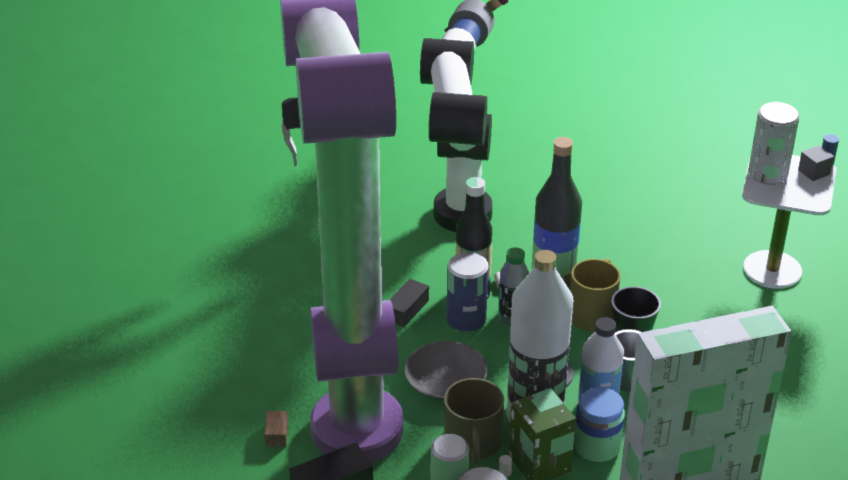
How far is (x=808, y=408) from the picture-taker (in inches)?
89.13

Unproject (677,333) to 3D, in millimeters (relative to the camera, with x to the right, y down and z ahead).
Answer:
(341, 126, 1966)

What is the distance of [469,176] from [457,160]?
0.129 ft

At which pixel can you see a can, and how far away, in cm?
(467,292), 234.3 cm

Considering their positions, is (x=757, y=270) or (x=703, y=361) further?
(x=757, y=270)

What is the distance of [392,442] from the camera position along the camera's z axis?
2.17m

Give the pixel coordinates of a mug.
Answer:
[593,291]

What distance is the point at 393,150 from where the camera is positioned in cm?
281.1

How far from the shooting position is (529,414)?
6.873 ft

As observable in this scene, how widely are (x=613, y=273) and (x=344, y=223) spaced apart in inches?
25.37

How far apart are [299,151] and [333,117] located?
102.6cm

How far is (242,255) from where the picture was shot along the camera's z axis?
2.56 metres

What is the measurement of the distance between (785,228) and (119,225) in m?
1.17

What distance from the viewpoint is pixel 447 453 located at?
2006mm

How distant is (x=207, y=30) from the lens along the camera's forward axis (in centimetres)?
316.7

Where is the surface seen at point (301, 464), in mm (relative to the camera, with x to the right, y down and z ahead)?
(-176, 322, 2097)

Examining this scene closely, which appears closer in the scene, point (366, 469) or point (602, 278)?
point (366, 469)

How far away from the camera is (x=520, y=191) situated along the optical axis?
270.7cm
